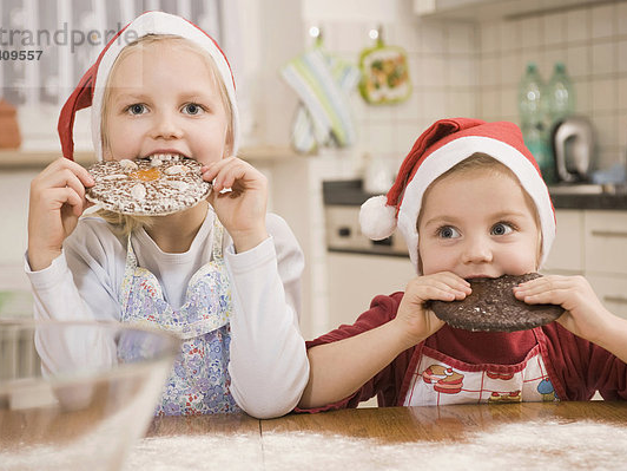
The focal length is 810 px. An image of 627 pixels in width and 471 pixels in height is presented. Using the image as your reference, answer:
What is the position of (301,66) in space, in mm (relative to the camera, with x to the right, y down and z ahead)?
(-48, -656, 3135)

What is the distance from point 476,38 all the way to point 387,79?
553 millimetres

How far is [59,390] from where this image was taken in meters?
0.44

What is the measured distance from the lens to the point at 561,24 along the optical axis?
10.5 feet

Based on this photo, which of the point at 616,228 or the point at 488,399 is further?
the point at 616,228

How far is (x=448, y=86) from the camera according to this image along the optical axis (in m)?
3.48

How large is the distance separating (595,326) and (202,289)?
491 mm

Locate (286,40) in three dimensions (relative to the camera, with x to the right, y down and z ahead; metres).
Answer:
(-0.11, -0.81, 3.35)

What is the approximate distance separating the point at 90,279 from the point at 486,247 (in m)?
0.52

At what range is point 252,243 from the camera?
980 mm

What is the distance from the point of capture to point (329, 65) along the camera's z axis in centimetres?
314

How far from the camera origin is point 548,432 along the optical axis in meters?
0.80

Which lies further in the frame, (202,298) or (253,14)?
(253,14)

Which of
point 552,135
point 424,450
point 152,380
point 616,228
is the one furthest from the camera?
point 552,135

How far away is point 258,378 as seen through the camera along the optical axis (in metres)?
0.93

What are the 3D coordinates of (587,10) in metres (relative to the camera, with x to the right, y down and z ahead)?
(1.05, -0.87, 3.10)

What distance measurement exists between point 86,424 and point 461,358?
72cm

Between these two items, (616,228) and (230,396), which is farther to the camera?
(616,228)

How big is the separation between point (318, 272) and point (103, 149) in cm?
210

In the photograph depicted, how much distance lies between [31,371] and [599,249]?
2061 millimetres

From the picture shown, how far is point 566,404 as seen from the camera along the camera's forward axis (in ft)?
3.01

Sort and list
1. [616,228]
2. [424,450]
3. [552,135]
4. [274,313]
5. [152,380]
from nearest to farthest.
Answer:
[152,380] → [424,450] → [274,313] → [616,228] → [552,135]

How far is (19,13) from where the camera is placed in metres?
3.09
